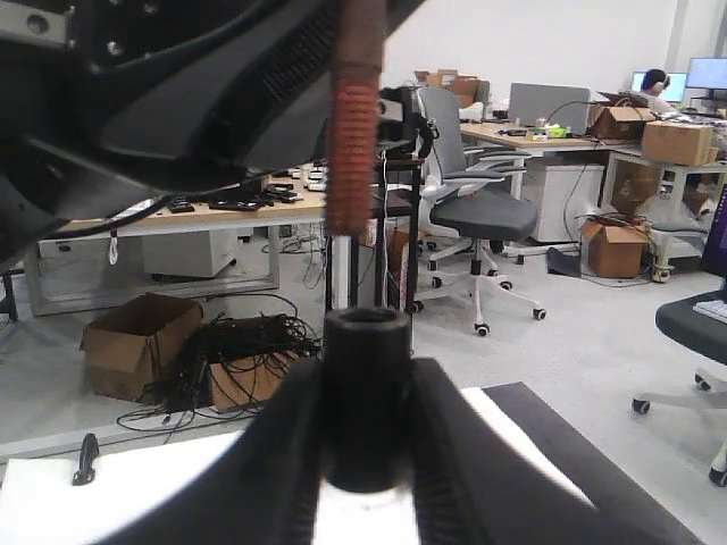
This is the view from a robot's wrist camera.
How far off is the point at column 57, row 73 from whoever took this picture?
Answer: The range from the camera to the point at column 57, row 73 is 0.13 m.
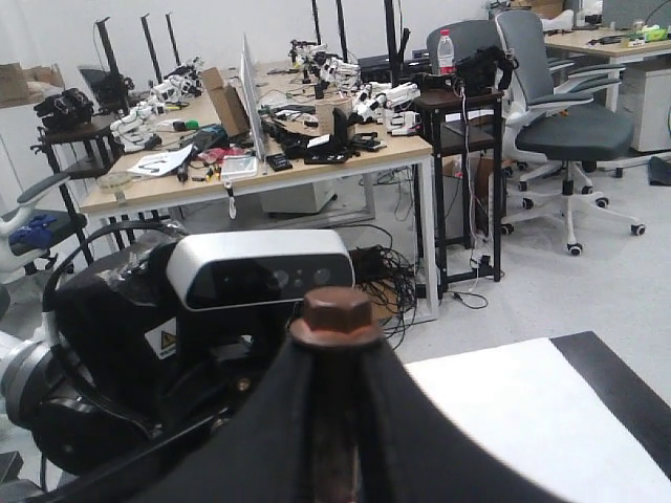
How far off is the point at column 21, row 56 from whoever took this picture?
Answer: The range from the camera to the point at column 21, row 56 is 3.55 m.
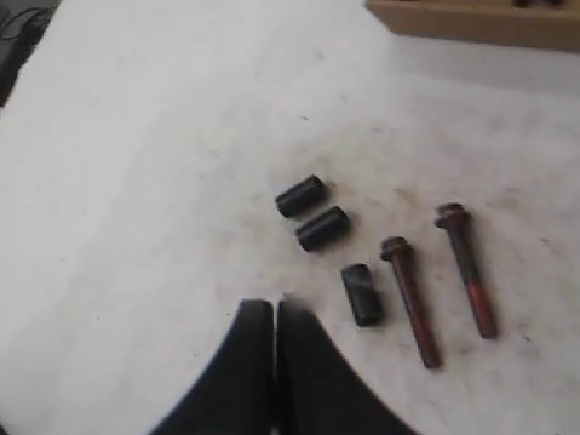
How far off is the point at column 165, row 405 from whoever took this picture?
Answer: The range from the camera to the point at column 165, row 405 is 0.44 m.
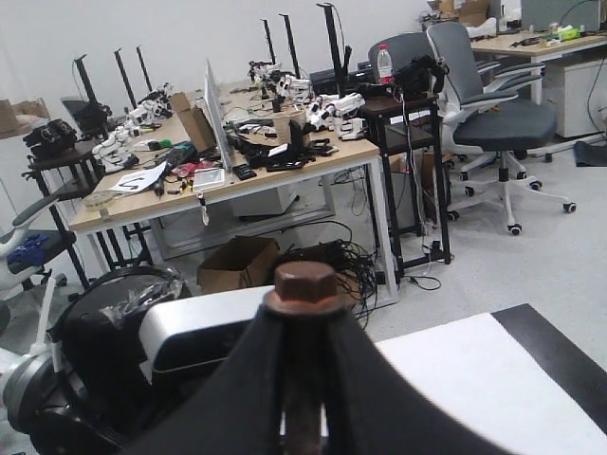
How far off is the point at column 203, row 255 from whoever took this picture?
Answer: The range from the camera to the point at column 203, row 255 is 2.99 m.
